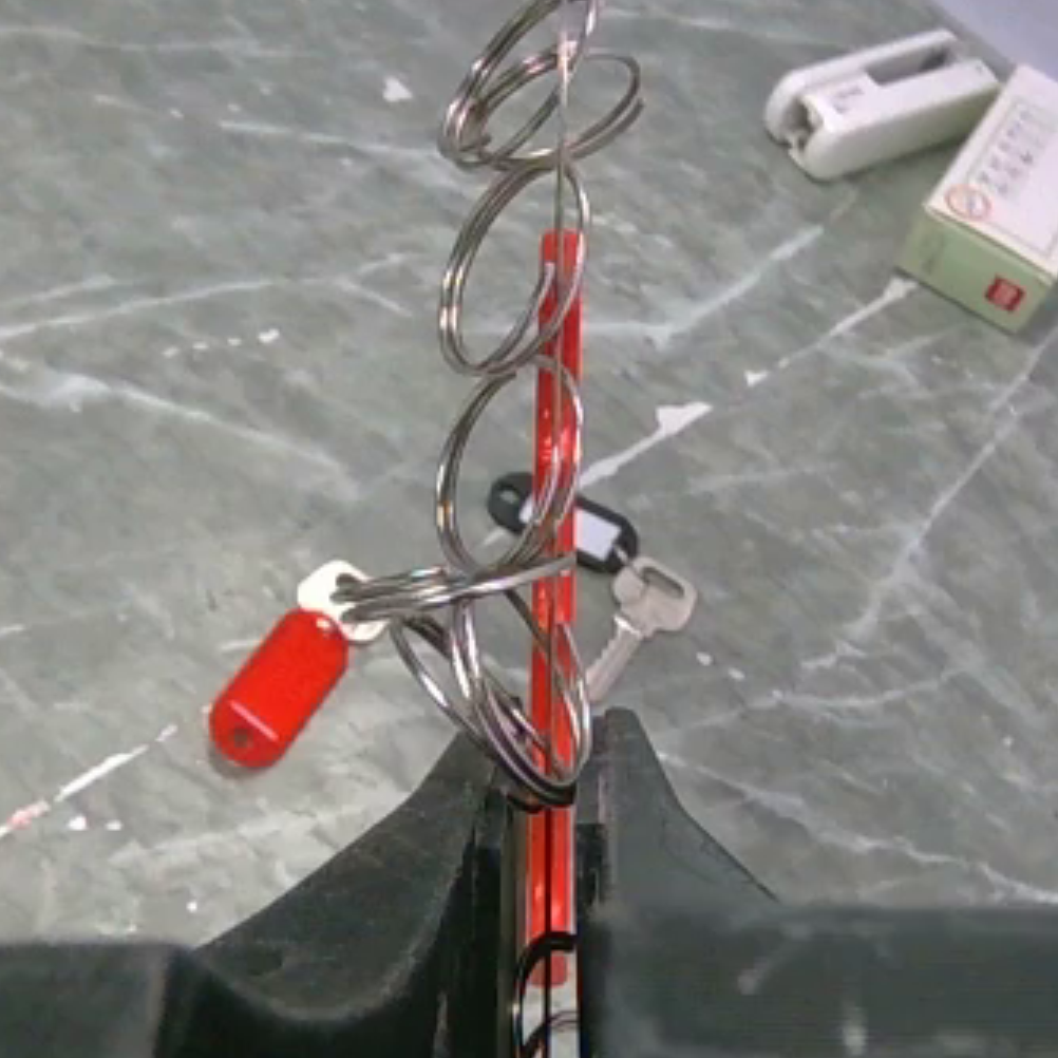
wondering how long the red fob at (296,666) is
Approximately 46 mm.
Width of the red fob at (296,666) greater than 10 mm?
Yep.
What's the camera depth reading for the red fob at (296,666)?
Approximately 331 mm.
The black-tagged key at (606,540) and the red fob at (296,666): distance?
Approximately 104 mm.
